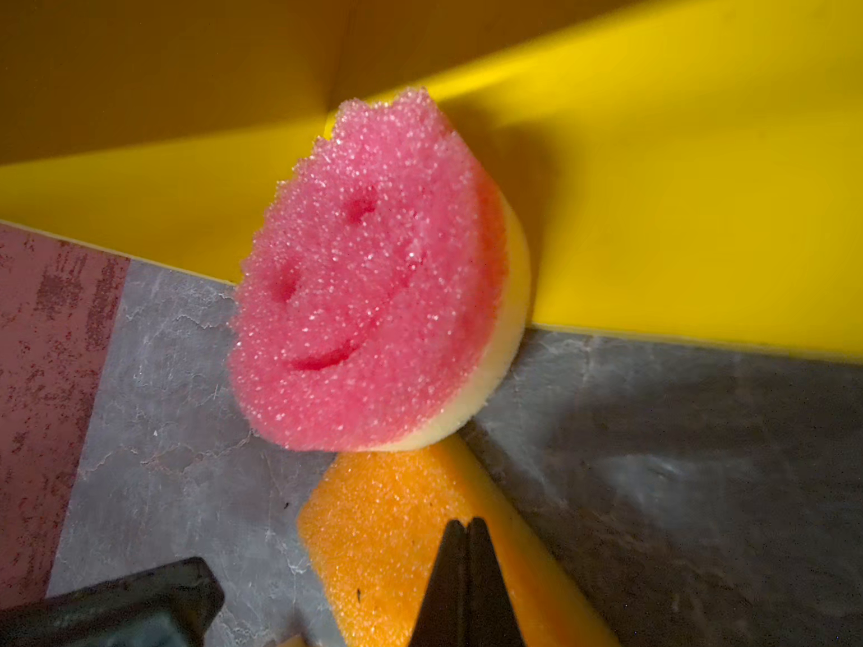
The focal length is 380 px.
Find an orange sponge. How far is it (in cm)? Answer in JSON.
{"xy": [382, 505], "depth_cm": 13.2}
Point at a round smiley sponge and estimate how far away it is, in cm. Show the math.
Pixel: (382, 295)
Opposite edges: (368, 449), (398, 97)
Apparent size = √((398 - 368)² + (449 - 97)²) = 353 px
Real size ≈ 9.7 cm
Distance from the camera = focal length × real size / apparent size = 380 × 9.7 / 353 = 10.4 cm
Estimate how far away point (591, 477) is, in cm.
11.4
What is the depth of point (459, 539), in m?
0.084
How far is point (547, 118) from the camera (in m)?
0.127
